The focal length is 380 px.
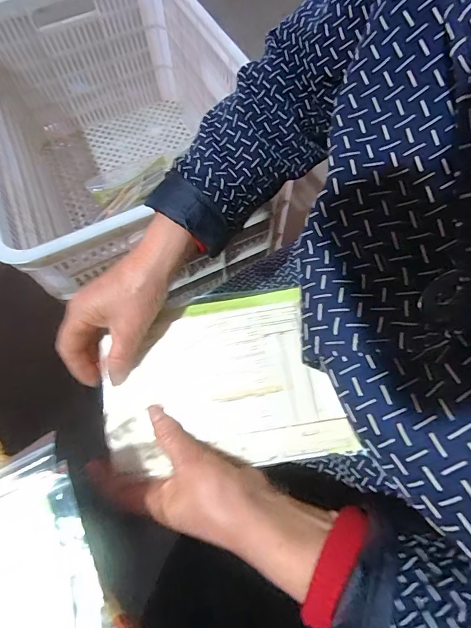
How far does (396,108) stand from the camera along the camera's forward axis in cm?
18.7

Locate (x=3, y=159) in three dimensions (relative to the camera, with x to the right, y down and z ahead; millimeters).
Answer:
(-375, -251, 569)

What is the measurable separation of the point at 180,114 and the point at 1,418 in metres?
0.875

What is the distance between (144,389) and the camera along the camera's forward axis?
1.113 ft

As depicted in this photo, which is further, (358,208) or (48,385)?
(48,385)

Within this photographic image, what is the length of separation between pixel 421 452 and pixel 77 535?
194 millimetres

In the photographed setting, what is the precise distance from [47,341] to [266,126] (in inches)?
38.31

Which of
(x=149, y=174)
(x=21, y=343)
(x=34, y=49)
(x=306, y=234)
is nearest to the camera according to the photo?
(x=306, y=234)

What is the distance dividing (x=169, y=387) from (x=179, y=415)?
25 mm

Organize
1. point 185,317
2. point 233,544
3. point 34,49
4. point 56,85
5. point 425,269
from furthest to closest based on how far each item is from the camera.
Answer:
point 56,85, point 34,49, point 185,317, point 233,544, point 425,269

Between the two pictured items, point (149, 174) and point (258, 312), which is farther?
point (149, 174)

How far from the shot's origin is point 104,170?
83.6 cm

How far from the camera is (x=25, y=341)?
1.037m

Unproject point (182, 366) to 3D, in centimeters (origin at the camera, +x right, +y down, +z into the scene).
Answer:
(-4.8, 4.4, 34.1)

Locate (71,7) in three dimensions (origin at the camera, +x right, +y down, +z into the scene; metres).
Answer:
(-0.319, -0.596, 0.651)

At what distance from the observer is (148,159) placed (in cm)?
85.4

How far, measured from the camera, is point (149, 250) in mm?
300

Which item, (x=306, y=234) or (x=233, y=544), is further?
(x=233, y=544)

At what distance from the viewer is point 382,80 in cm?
18.8

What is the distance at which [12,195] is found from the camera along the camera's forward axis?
1.756 ft

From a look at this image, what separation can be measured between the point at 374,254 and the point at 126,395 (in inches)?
9.65

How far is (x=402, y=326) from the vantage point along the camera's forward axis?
0.546ft

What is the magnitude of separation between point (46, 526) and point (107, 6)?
0.883 meters
